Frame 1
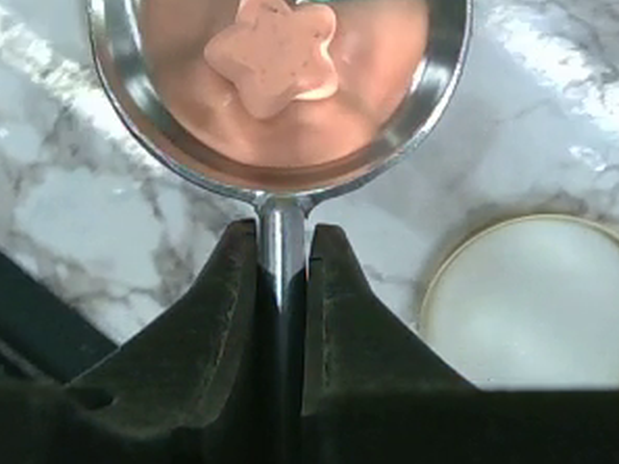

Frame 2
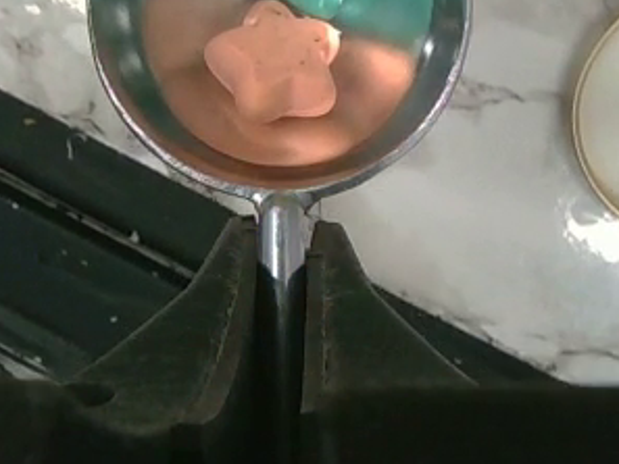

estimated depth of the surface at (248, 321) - 9.8 centimetres
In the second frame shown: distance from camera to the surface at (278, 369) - 9.3 centimetres
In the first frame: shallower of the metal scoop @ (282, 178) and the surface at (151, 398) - the surface at (151, 398)
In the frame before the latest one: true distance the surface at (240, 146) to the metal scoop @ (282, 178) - 0.8 centimetres
